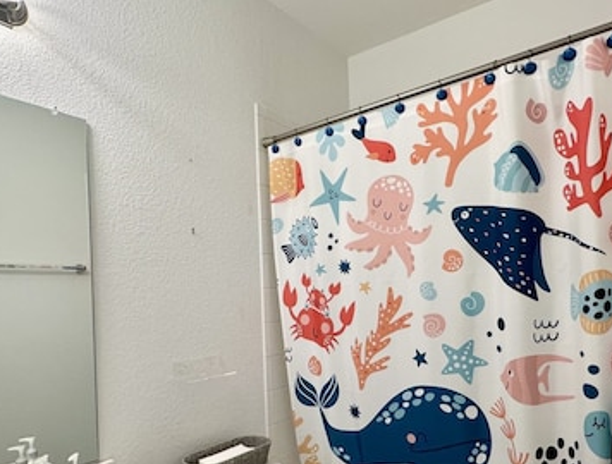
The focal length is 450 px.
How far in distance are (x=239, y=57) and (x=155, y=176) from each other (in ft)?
2.22

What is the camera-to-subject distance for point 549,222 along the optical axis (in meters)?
1.33

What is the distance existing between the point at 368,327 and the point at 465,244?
1.46 feet

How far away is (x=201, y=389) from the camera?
1.54m

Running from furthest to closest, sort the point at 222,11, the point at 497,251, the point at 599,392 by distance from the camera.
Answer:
the point at 222,11
the point at 497,251
the point at 599,392

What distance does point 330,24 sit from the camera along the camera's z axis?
2.28m

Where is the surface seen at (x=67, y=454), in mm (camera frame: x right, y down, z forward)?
(-672, 631, 1171)

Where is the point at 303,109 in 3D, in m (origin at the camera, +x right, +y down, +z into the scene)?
(-0.01, -0.55, 2.22)

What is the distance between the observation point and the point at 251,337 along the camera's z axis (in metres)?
1.78

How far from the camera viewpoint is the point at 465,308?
1.44 meters

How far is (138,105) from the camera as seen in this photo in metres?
1.55

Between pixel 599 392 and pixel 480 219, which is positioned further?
pixel 480 219

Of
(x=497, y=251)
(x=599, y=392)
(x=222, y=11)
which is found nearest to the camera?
(x=599, y=392)

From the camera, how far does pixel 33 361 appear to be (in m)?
1.17

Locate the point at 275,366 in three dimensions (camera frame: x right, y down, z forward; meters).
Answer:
(-0.13, 0.59, 1.84)

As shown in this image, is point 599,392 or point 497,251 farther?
point 497,251

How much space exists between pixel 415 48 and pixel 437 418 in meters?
1.74

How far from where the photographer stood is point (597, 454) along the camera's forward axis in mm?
1149

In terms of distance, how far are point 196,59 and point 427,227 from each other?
40.7 inches

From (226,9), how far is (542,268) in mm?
1511

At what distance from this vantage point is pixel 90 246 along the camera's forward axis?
1338 mm

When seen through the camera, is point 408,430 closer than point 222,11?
Yes

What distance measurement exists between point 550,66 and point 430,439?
1209mm
